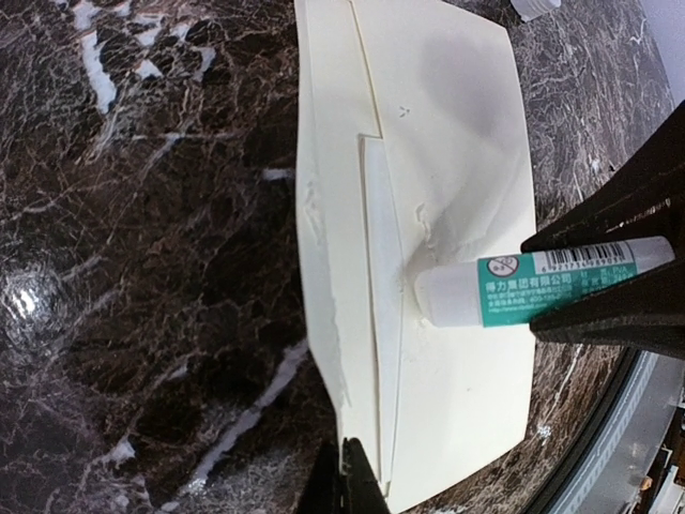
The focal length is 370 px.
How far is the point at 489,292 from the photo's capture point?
10.3 centimetres

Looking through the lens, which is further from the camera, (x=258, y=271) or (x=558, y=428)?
(x=558, y=428)

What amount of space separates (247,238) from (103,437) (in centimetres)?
7.3

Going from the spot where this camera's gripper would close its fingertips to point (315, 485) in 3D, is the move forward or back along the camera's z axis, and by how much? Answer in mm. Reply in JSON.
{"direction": "back", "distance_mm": 24}

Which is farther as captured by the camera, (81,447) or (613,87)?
(613,87)

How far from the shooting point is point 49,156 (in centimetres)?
7.3

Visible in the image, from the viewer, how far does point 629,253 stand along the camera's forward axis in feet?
0.273

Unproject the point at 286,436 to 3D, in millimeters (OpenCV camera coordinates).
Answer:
(-15, 57, 109)

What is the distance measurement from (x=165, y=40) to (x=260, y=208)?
5.8cm

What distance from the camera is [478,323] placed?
4.29 inches

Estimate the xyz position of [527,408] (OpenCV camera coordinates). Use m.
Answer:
(0.106, 0.082, 0.171)

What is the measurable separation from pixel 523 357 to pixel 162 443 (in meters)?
0.162

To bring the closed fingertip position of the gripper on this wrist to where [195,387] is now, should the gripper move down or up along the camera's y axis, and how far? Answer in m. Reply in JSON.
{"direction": "up", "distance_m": 0.018}

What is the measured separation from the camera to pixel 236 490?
10.1 cm

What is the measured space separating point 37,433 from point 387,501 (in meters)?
0.132

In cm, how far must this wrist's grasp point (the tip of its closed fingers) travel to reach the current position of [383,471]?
4.8

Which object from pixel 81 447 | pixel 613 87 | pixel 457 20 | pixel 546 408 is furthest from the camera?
pixel 613 87

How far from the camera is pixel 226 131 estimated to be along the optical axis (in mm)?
95

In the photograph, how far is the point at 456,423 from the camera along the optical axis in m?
0.143

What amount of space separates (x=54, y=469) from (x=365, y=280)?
11.7 cm

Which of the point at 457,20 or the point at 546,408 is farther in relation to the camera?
the point at 546,408

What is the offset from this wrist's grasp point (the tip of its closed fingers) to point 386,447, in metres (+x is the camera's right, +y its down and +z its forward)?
(0.018, 0.017, 0.033)

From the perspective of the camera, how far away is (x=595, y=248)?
0.297 feet

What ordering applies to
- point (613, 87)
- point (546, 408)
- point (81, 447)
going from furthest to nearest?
1. point (613, 87)
2. point (546, 408)
3. point (81, 447)

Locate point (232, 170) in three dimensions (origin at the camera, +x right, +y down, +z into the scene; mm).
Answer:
(-28, -24, 97)

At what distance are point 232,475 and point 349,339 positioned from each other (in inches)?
2.34

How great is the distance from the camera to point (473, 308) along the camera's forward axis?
0.107 m
